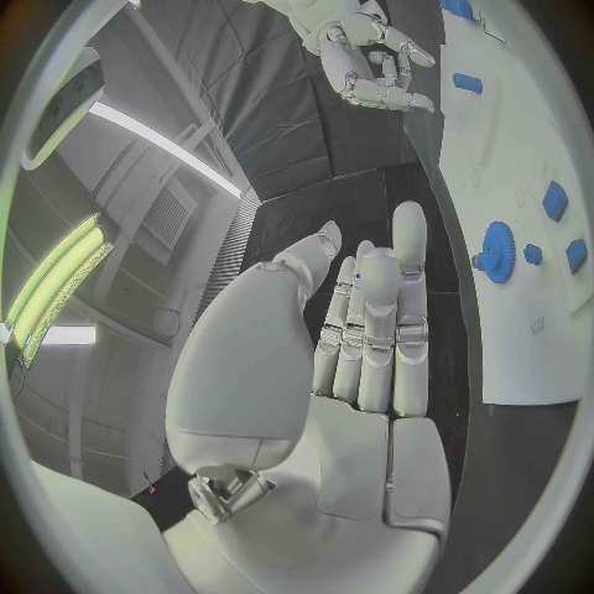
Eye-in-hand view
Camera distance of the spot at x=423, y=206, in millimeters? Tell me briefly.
That's 731 mm.
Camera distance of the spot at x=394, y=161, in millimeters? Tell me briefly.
That's 862 mm.
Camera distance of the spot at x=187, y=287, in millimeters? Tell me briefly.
That's 1534 mm.
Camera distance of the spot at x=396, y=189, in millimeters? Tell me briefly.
That's 825 mm.
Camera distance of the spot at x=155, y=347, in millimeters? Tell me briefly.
That's 1212 mm.
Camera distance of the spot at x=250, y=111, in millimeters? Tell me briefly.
That's 822 mm.
